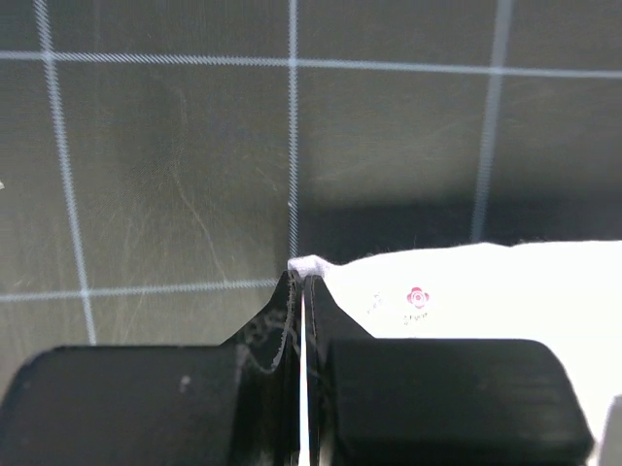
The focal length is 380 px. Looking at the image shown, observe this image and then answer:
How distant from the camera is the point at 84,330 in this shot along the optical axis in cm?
19.3

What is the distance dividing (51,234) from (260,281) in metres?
0.10

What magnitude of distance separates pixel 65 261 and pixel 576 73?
0.913 feet

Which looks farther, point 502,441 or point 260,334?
point 260,334

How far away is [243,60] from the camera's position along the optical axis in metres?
0.17

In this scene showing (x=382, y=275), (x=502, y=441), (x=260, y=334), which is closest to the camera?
(x=502, y=441)

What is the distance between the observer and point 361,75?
0.600 feet

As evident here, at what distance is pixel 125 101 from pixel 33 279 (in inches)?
3.82

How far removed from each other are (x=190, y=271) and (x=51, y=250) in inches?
2.58

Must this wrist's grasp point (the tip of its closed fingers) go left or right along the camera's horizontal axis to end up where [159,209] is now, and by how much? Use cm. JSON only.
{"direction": "left", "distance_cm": 7.0}

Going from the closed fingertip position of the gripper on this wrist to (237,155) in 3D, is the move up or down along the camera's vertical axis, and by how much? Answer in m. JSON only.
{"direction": "up", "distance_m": 0.056}

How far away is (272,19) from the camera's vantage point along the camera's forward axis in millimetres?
171

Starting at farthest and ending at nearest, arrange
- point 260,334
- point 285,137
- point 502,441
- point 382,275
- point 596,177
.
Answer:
1. point 596,177
2. point 285,137
3. point 382,275
4. point 260,334
5. point 502,441

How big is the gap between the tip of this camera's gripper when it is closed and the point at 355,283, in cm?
2.6

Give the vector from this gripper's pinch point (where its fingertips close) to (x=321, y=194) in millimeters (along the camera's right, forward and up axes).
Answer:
(8, 46, 39)

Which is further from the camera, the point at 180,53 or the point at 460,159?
the point at 460,159

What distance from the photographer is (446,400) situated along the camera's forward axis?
0.103ft

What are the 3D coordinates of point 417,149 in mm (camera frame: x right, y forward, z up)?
(55, 197, 44)

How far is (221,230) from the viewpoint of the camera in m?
0.19

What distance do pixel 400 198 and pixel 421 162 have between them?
0.070 feet

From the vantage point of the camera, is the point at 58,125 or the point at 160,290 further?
the point at 160,290

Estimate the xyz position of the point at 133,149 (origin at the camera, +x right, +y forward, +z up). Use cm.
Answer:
(-8.2, 17.5, 4.0)

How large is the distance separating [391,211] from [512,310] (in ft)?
0.25

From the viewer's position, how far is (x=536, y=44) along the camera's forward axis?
0.632ft

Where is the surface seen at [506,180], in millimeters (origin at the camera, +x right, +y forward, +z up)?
(108, 210, 30)

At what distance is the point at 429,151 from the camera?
0.20 m

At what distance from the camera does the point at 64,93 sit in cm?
16.5
